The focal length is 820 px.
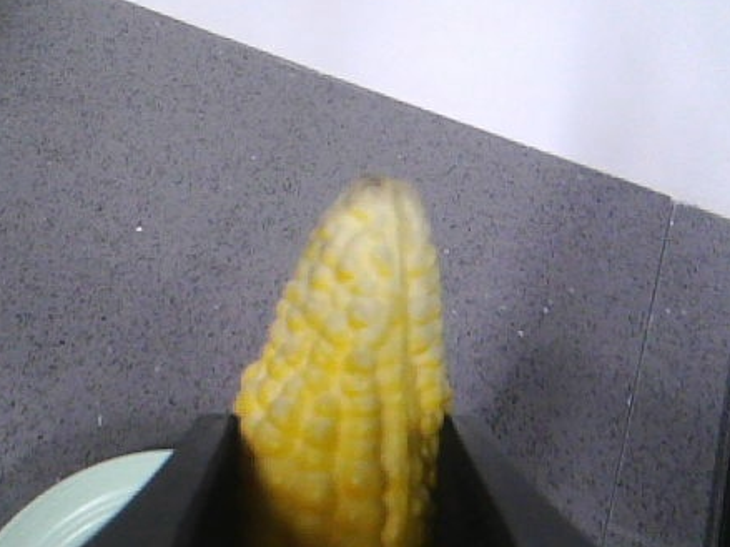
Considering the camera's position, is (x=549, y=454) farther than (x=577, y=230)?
No

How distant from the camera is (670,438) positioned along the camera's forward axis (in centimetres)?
48.8

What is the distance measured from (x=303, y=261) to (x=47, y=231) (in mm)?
448

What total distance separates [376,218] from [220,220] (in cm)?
43.9

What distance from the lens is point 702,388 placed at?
510 millimetres

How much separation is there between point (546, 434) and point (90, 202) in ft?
1.053

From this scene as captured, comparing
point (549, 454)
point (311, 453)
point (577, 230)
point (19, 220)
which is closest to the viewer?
point (311, 453)

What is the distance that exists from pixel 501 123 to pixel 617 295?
5.85 inches

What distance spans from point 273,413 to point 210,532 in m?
0.025

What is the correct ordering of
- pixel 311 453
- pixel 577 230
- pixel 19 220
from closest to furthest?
pixel 311 453 < pixel 19 220 < pixel 577 230

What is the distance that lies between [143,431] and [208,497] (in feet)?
1.252

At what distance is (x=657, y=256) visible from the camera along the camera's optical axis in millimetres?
559

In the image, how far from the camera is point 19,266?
0.502 meters

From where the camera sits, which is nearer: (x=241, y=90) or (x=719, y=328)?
(x=719, y=328)

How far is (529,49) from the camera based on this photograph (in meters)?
0.534

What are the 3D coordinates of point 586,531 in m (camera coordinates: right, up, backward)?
(0.119, -0.139, -0.449)

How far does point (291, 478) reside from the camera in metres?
0.103

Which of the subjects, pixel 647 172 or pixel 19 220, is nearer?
pixel 19 220

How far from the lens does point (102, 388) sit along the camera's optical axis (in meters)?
0.464

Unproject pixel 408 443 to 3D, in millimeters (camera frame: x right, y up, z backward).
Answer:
(6, -22, -106)

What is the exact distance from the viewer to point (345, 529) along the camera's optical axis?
0.336ft

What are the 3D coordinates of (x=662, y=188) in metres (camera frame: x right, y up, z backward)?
(0.208, 0.059, -0.586)

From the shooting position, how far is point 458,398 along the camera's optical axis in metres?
0.484
